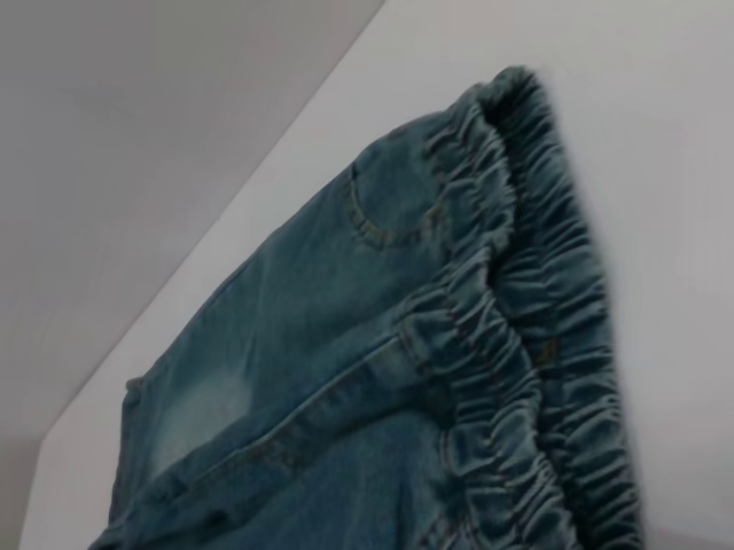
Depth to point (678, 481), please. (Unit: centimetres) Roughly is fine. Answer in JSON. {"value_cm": 19}
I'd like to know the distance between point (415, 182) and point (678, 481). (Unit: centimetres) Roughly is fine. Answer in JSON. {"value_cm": 18}
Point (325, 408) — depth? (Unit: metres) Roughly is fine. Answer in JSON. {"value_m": 0.30}
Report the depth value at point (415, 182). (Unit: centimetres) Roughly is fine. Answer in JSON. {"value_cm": 32}
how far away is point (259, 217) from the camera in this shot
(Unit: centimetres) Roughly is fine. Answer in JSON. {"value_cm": 51}
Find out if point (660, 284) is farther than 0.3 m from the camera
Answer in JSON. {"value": false}
